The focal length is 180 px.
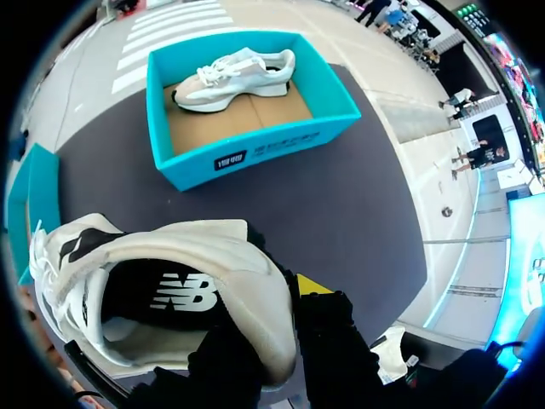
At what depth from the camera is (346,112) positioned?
330mm

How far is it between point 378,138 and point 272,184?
16.49 inches

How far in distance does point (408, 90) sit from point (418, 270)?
11.882 ft

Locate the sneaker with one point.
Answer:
[171, 290]

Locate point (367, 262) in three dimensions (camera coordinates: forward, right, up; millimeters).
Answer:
(438, 226, -145)

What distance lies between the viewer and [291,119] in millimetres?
405

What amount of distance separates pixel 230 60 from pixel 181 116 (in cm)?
16.4

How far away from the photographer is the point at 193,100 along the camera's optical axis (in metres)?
0.279

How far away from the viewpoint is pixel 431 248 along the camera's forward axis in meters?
1.787

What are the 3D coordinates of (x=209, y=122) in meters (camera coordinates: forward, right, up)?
(0.339, -0.165, 0.193)

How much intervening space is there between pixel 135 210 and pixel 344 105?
0.491 m

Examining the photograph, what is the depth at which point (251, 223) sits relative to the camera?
35.3 centimetres

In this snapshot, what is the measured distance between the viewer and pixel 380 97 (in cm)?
185.5

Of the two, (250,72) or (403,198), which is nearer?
(250,72)

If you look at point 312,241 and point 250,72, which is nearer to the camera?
point 250,72

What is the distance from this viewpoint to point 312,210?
0.399m

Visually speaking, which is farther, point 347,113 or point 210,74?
point 347,113

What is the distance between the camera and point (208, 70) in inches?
10.08
